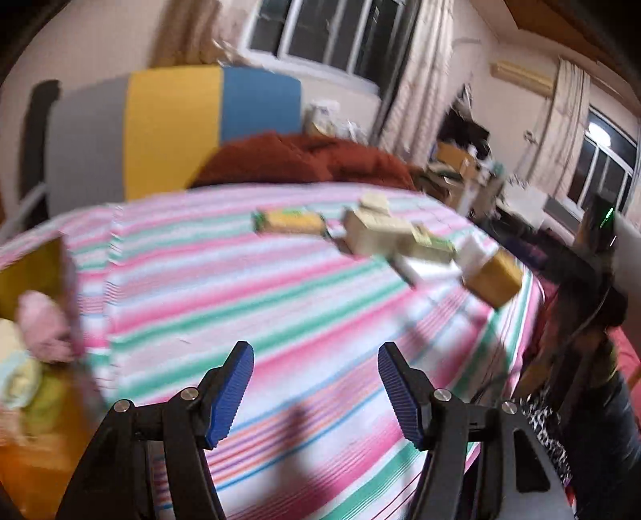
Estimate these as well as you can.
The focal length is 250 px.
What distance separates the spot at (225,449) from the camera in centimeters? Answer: 11.6 cm
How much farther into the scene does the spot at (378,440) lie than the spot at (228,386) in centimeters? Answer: 5.9 cm
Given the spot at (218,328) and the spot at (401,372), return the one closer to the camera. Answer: the spot at (401,372)
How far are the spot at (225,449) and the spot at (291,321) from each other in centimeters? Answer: 12.1 cm
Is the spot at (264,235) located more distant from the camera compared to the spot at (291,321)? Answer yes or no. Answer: yes
